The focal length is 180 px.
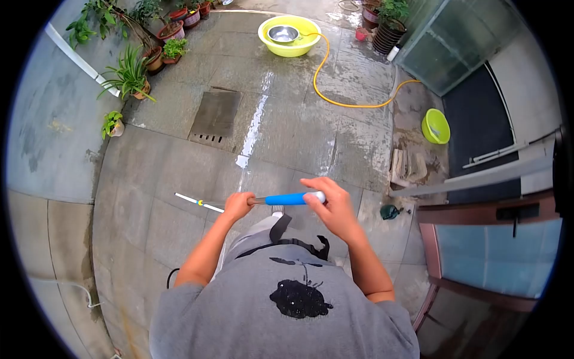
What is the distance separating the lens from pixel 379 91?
1675mm

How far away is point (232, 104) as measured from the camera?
1655 millimetres

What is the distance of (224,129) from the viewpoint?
4.998 ft

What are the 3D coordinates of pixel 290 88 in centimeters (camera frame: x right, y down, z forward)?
(2.7, -76.9, 162.6)

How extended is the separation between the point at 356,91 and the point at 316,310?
6.059ft

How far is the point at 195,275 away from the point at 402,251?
168.7 cm

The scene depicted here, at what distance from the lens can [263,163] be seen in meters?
1.487

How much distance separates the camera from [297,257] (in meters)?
0.347

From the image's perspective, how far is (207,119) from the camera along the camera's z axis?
60.57 inches

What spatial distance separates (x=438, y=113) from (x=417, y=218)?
3.940ft

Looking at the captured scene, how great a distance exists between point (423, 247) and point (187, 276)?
6.168ft

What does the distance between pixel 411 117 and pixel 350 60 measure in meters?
0.935

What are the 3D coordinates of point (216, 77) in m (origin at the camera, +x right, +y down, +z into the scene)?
(-0.747, -0.966, 1.650)

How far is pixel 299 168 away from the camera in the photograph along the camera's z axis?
1.464m

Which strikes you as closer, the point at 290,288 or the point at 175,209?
the point at 290,288

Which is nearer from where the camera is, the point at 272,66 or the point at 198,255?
the point at 198,255

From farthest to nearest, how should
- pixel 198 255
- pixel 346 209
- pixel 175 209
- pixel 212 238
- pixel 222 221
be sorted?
1. pixel 175 209
2. pixel 222 221
3. pixel 212 238
4. pixel 198 255
5. pixel 346 209

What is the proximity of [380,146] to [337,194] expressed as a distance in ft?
4.806

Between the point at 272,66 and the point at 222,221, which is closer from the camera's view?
the point at 222,221

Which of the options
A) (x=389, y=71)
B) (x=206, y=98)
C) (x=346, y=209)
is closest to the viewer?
(x=346, y=209)

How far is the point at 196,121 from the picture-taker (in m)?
1.555

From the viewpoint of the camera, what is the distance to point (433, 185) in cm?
150.4

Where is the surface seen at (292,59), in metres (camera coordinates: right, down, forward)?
(0.048, -1.174, 1.712)
